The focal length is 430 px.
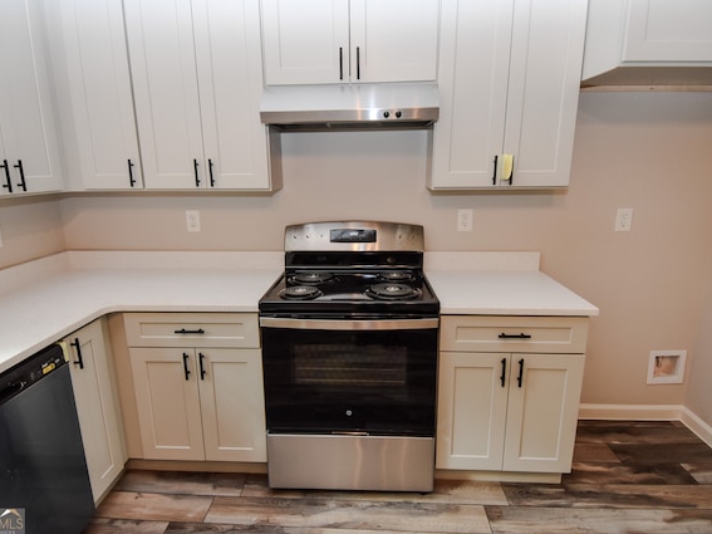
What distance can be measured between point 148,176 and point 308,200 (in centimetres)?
79

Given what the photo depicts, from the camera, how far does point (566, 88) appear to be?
1.88 meters

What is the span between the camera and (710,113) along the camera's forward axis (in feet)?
7.09

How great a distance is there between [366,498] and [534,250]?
1.52 meters

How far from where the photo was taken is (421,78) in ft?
6.17

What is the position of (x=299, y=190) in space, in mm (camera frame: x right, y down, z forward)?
(-308, -415, 2318)

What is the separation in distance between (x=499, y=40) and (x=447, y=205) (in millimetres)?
796

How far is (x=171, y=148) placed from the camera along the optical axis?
6.53ft

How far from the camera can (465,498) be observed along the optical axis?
1951 millimetres

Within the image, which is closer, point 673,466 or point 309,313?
point 309,313

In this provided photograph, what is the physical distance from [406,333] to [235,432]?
92 centimetres

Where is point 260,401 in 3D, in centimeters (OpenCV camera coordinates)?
(-43, 60, 191)

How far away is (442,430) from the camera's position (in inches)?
76.1

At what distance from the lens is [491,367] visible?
6.07 ft

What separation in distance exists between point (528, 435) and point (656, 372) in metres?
1.12

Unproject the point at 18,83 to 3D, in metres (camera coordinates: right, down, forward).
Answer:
(-1.41, -0.77, 1.76)

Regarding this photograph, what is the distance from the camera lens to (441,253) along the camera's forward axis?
7.70 ft

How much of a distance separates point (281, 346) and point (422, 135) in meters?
1.28

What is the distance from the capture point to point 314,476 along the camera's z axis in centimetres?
193

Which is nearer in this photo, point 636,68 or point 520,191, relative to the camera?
point 636,68

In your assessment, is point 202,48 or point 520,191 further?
point 520,191
